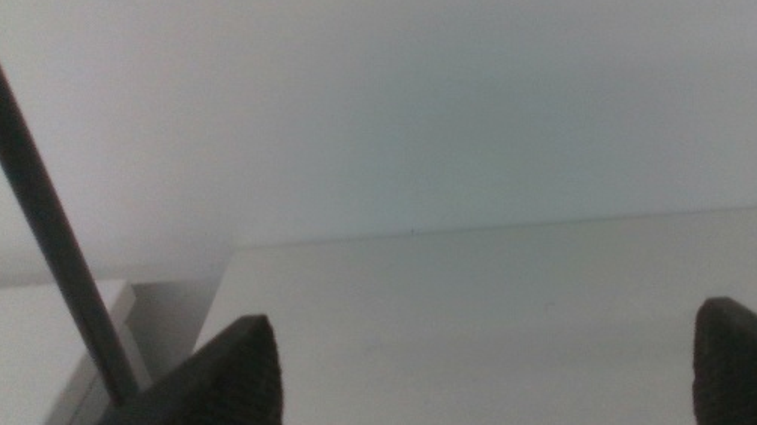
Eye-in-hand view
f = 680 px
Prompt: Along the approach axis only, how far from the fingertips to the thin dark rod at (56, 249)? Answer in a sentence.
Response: The fingertips would come level with the thin dark rod at (56, 249) after a forward move of 10.1 in.

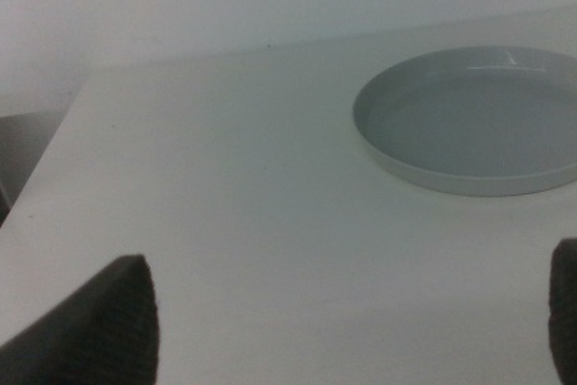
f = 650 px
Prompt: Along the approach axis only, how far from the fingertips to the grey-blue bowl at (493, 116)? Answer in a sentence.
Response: The fingertips would come level with the grey-blue bowl at (493, 116) after a forward move of 13.7 in.

